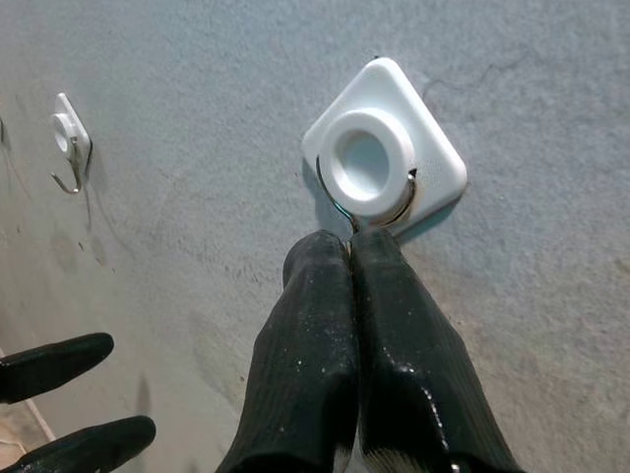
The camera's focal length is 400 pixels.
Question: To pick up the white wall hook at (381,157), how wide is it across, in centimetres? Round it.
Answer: 4 cm

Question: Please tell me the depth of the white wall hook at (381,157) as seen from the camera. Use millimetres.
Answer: 108 mm

